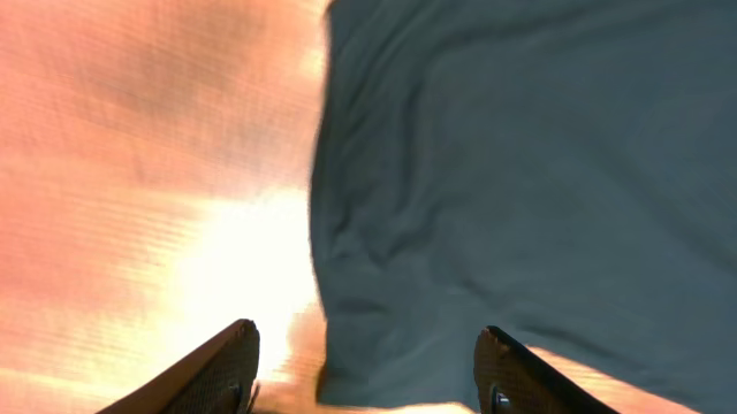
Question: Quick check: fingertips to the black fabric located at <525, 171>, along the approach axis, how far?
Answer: The black fabric located at <525, 171> is 16.8 cm ahead.

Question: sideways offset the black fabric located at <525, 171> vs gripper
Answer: Should be 10.7 cm right.

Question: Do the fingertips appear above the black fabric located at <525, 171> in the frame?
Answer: No.

